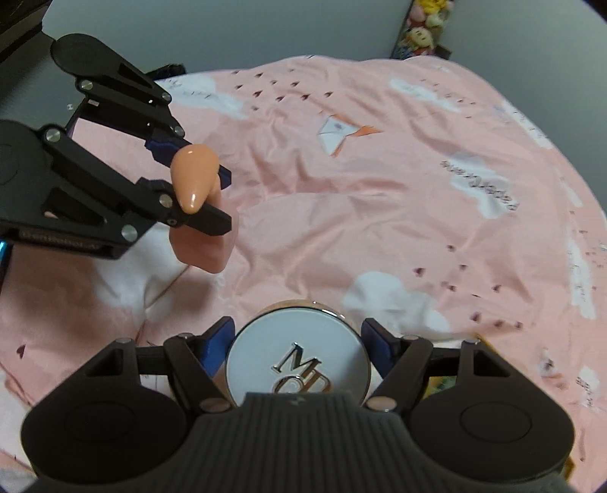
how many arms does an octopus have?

Eight arms

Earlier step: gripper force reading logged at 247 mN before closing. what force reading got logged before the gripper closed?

The logged force reading was 247 mN.

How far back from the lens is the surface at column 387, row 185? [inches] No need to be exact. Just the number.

15

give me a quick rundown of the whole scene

A black gripper with blue pads is at the bottom, around a round white item with a metallic rim and gold lettering. A second black gripper comes in from the left by a peach-coloured object. Behind them is pink fabric printed with white clouds, against a plain grey background.

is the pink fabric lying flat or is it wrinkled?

It's wrinkled, with creases and folds across most of it.

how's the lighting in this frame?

It's fairly dim and soft, but bright enough to make out the main objects.

